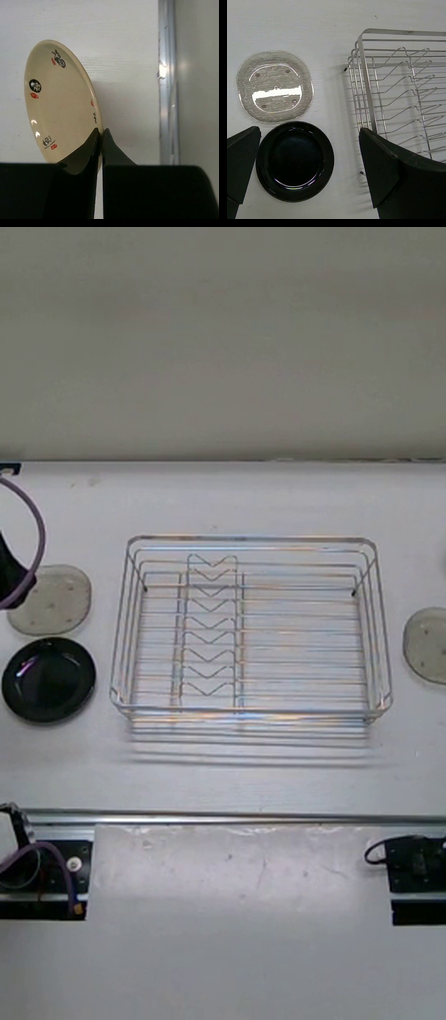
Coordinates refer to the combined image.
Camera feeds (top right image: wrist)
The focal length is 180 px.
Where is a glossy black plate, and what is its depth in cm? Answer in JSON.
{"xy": [294, 160], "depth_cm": 34.7}
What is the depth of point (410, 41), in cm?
48.6
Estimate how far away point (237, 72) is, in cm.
35.4
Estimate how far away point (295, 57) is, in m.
0.385
